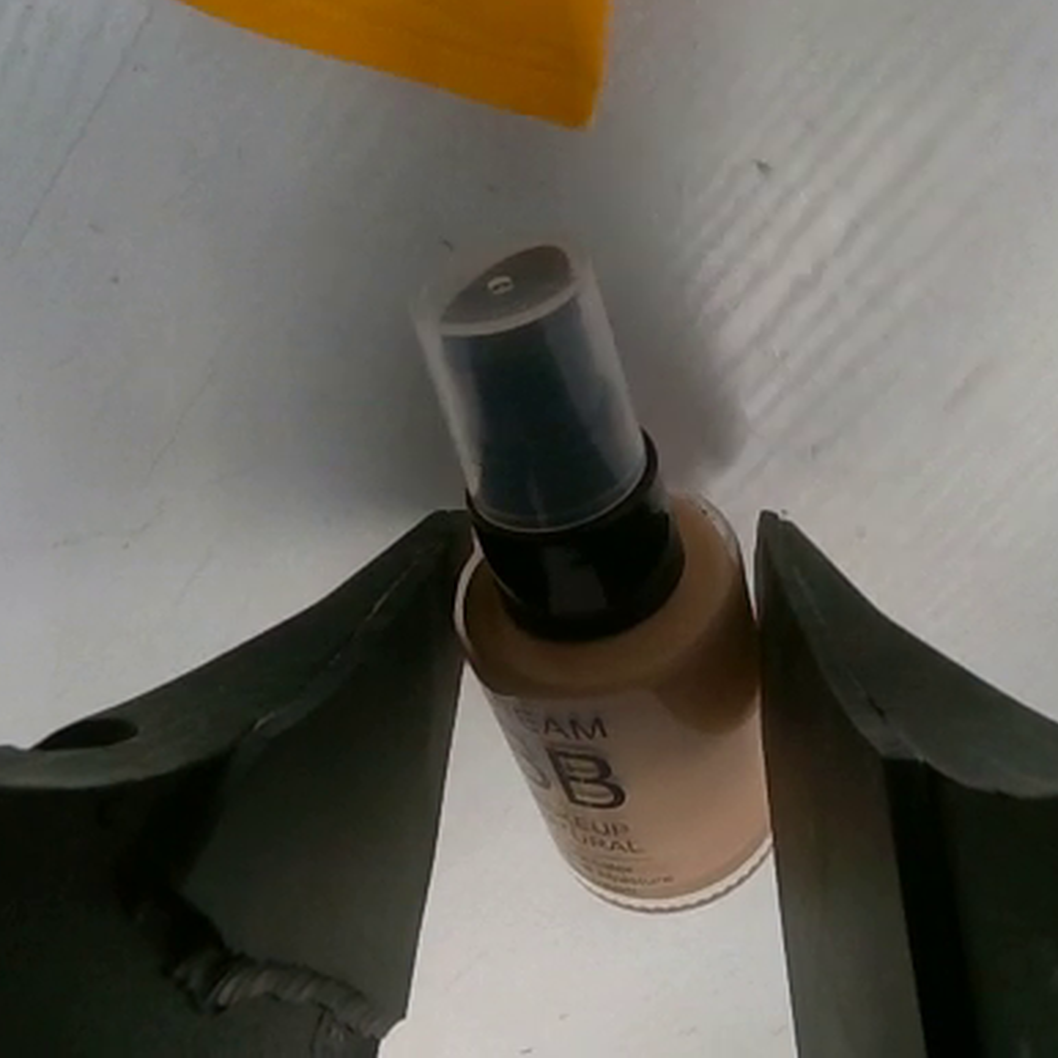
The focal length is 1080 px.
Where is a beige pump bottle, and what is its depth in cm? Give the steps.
Position in the image: (607, 626)
Opposite edges: (464, 642), (721, 524)
Span in pixels = sqrt((721 - 464)^2 + (642 - 524)^2) = 283 px
Real span: about 3.2 cm
Distance from the camera = focal length * real span / span in pixels = 1080 * 3.2 / 283 = 12.2 cm
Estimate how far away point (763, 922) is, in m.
0.224
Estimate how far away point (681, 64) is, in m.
0.127
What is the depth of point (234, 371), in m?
0.138
